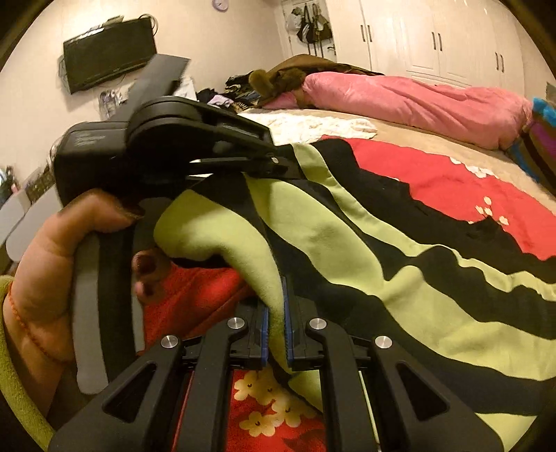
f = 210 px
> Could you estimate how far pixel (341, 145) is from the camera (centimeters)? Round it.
22 centimeters from the camera.
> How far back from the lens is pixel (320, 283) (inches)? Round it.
It's roughly 5 inches from the lens.
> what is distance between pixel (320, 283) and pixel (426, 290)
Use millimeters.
Close to 83 millimeters.
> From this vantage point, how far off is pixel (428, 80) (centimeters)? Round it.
Close to 141 centimeters.
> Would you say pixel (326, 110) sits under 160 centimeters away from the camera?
Yes.
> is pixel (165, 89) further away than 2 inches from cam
Yes.
